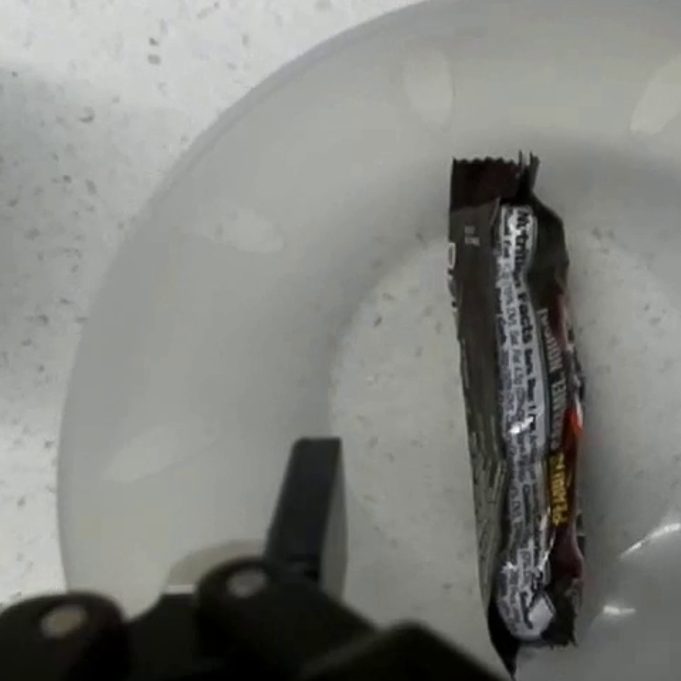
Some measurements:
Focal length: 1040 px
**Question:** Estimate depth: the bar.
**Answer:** ~24.3cm

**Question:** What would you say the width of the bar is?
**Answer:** ~2.8cm

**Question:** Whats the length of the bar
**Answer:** ~11.7cm

